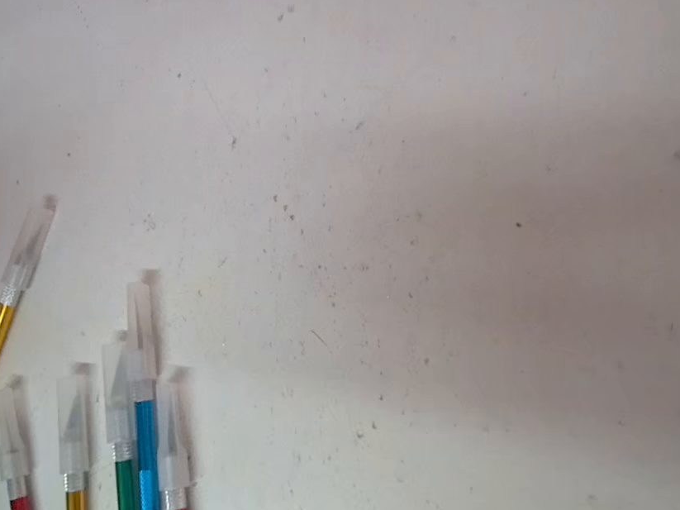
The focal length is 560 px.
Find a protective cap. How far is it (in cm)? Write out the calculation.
Location: (33, 235)
Endpoints: (7, 304), (47, 197)
Size in the image = √((47 - 7)² + (304 - 197)²) = 114 px
True size ≈ 5.6 cm
Depth = focal length × true size / size in the image = 560 × 5.6 / 114 = 27.5 cm
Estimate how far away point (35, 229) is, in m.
0.288
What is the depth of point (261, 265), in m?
0.234
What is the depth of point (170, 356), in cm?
24.6
